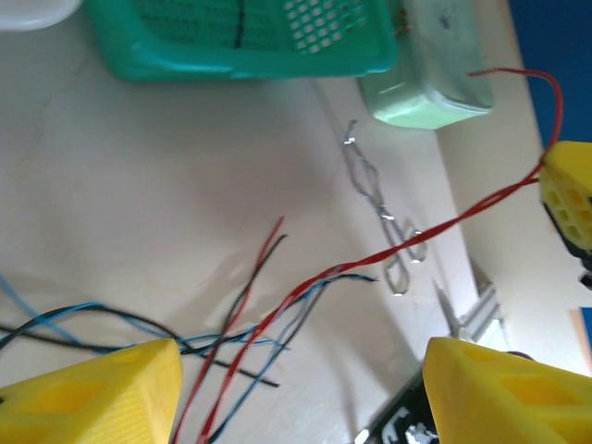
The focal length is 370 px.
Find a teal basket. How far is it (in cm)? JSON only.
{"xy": [151, 39], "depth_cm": 17.6}
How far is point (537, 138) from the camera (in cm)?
57.2
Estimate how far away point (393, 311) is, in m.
0.46
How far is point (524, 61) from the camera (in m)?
0.56
